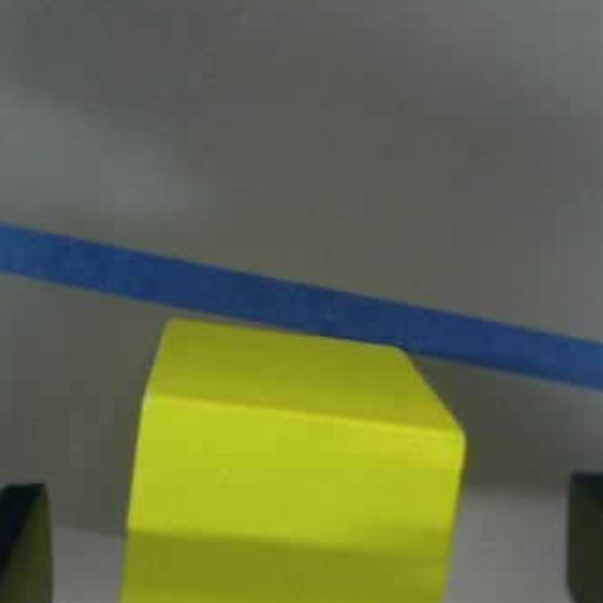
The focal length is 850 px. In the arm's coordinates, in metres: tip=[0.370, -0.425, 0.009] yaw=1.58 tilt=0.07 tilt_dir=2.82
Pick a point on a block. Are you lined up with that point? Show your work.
Block: at (298, 464)
Where the gripper would land: (302, 498)
Gap right in the image ~ -0.003 m
Gap up in the image ~ 0.020 m
Image right, in the arm's axes = (cos(yaw), sin(yaw)) = (cos(1.58), sin(1.58)) = (-0.009, 1.000)
Image up, in the arm's axes = (-sin(yaw), cos(yaw)) = (-1.000, -0.009)
Move = gap right * image right + gap up * image up = -0.003 * (-0.009, 1.000) + 0.020 * (-1.000, -0.009) = (-0.020, -0.003) m
Target = tip + move = (0.370, -0.425) + (-0.020, -0.003) = (0.350, -0.428) m
Distance to move = sqrt((-0.020)**2 + (-0.003)**2) = 0.02022 m
Lined up (within 0.02 m)? 0.02022 >= 0.02, so no
